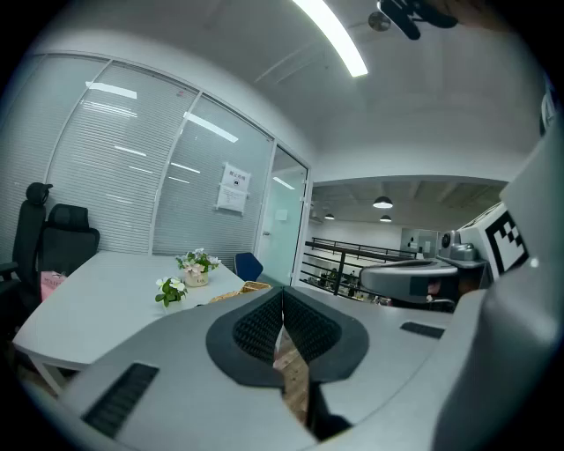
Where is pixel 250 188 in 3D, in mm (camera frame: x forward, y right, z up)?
(1488, -350, 413)

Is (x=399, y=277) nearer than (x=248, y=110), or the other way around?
(x=399, y=277)

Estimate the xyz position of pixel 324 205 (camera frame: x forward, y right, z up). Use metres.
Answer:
(5.008, 1.707, 0.703)

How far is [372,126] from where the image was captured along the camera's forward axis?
1.75 meters

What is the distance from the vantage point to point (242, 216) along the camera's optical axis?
144.1cm

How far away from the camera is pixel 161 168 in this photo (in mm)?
810

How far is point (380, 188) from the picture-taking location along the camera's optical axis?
10.931 feet

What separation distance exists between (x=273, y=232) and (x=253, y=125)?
188.4cm

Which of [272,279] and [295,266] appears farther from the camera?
[272,279]

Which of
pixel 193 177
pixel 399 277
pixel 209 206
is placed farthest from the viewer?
pixel 209 206

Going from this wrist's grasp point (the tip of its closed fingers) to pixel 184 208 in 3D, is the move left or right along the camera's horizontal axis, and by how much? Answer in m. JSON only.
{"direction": "left", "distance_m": 0.838}

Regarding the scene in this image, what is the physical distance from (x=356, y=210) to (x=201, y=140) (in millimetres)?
4772

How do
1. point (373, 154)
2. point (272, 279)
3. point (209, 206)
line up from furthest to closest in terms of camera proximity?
1. point (272, 279)
2. point (373, 154)
3. point (209, 206)

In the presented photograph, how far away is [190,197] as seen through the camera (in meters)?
1.03

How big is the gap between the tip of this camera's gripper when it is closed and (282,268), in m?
2.38

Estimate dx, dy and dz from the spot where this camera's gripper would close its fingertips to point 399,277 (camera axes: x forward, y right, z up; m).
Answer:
(-0.013, 0.106, 0.001)

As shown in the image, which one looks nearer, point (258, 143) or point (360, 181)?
point (258, 143)

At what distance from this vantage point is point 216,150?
3.754 ft

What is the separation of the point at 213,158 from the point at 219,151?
109 mm

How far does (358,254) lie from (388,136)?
1.96 metres

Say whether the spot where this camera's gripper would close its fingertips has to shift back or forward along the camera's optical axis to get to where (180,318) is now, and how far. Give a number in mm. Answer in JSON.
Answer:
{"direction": "back", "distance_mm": 56}

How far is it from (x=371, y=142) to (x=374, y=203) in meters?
1.63

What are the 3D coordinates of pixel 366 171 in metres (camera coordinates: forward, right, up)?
(1.816, 1.350, 0.832)

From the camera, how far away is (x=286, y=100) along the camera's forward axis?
1804 mm

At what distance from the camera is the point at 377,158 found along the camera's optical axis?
1.69 m

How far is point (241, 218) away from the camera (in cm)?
142.8

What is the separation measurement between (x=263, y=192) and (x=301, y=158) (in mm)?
1084
